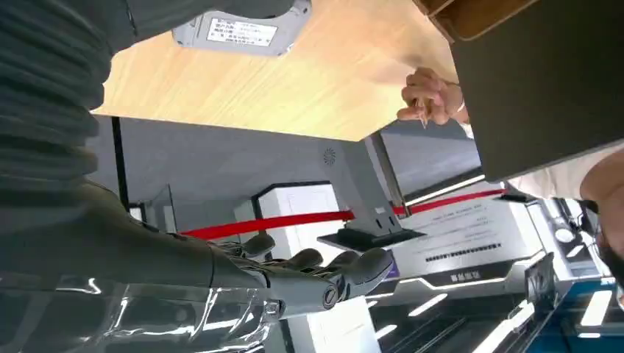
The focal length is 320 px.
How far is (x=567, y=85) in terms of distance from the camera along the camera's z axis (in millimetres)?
248

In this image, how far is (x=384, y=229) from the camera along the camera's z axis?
152.4 centimetres

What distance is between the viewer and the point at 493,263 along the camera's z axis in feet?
20.88

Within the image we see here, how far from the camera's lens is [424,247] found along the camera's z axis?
24.311 ft

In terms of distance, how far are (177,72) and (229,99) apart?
10.1cm

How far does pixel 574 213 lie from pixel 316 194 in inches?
103.06

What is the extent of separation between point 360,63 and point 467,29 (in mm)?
264

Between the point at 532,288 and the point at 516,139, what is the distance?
4.78 metres

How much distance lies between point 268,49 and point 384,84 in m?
0.29

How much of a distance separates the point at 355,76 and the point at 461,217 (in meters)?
7.05

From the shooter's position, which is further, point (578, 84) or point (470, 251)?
point (470, 251)

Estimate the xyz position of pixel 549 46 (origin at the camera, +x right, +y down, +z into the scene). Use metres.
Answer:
(0.201, -0.112, 0.267)

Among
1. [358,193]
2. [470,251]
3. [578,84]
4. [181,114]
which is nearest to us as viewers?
[578,84]

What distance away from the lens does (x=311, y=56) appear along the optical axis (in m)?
0.42

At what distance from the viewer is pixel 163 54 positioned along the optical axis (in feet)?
1.12

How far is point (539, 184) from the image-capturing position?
0.80 metres

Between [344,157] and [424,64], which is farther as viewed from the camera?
[344,157]

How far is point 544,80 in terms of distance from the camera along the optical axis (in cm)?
26.2

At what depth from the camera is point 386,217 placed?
158.0 cm

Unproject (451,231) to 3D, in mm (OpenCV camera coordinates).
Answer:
(3040, 1147, 6944)

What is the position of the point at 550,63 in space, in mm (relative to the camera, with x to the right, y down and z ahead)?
(198, -96, 262)

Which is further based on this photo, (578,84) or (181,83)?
(181,83)

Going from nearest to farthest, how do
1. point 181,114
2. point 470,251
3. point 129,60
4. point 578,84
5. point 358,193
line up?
point 578,84 < point 129,60 < point 181,114 < point 358,193 < point 470,251
